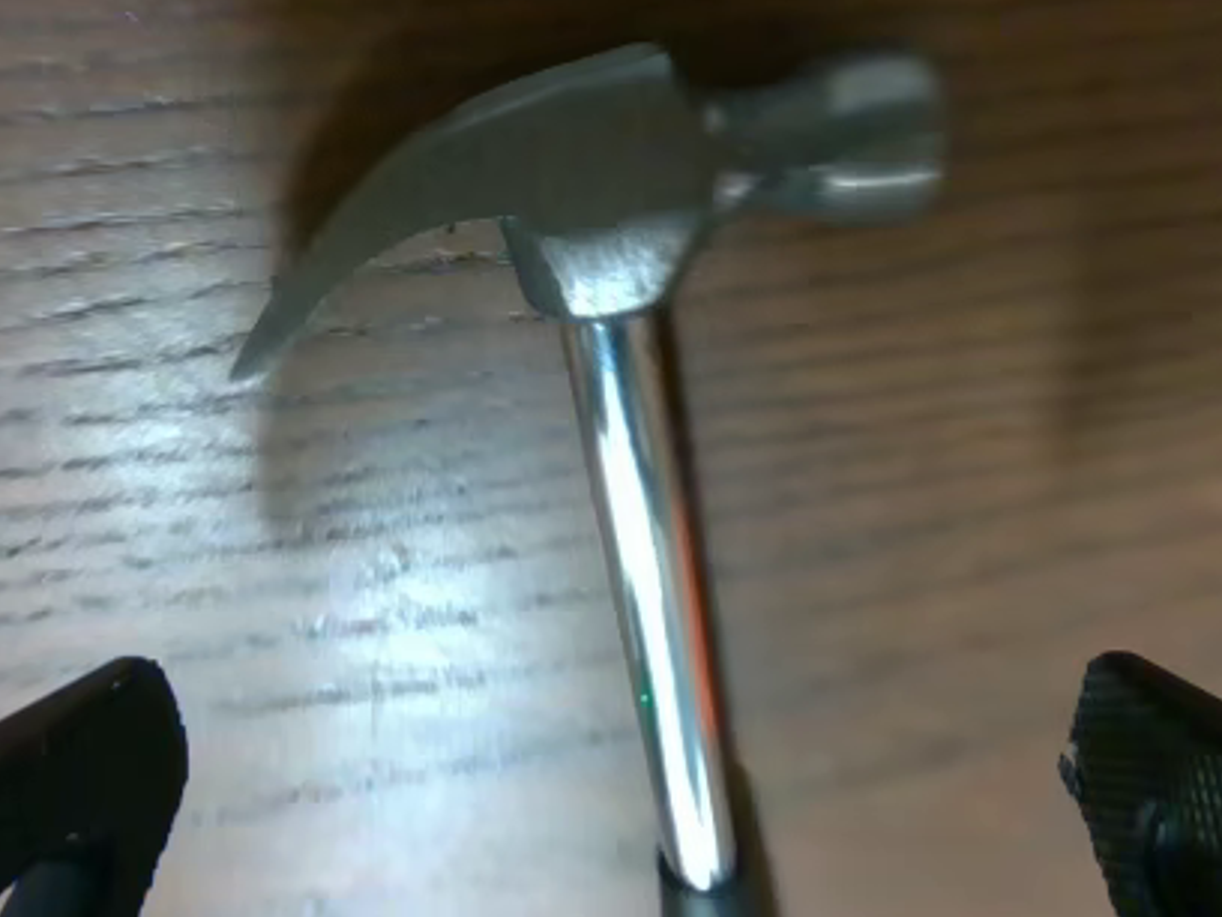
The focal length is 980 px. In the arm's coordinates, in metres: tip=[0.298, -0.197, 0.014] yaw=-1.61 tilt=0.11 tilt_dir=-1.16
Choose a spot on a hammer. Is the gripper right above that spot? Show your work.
Hammer: pixel (630, 445)
Spot straight below the gripper: (587, 586)
Error right in the picture ≈ 0.004 m
Error up in the picture ≈ 0.021 m
Picture right, in the arm's axes = (cos(yaw), sin(yaw)) = (cos(-1.61), sin(-1.61)) = (-0.039, -0.999)
Picture up, in the arm's axes = (-sin(yaw), cos(yaw)) = (0.999, -0.039)
Move = error right × picture right + error up × picture up = 0.004 × (-0.039, -0.999) + 0.021 × (0.999, -0.039) = (0.021, -0.005) m
Target = tip + move = (0.298, -0.197) + (0.021, -0.005) = (0.319, -0.202) m
Length of the move = √(0.021² + (-0.005)²) = 0.022 m
Lined up (within 0.02 m)? 0.022 ≥ 0.02, so no
